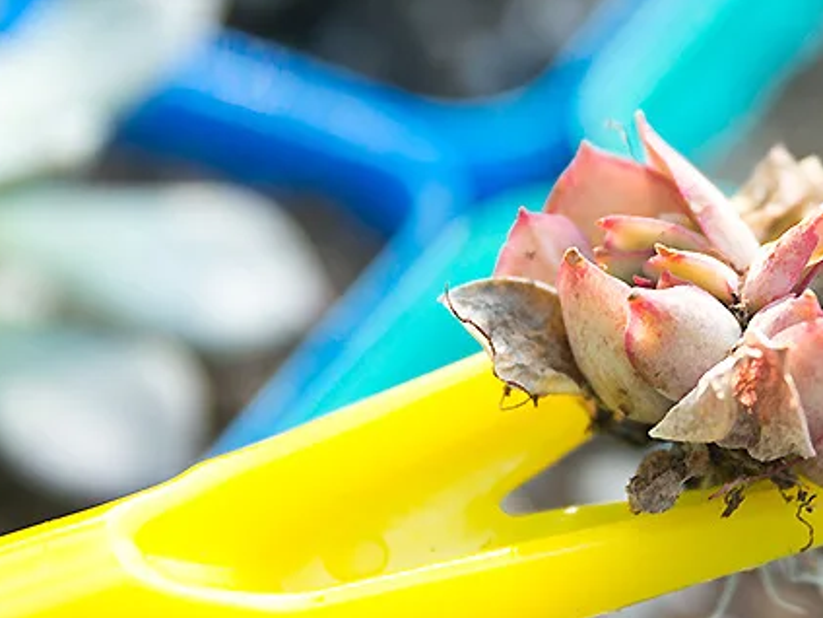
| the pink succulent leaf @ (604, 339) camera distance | 225 mm |
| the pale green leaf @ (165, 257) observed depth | 305 mm |
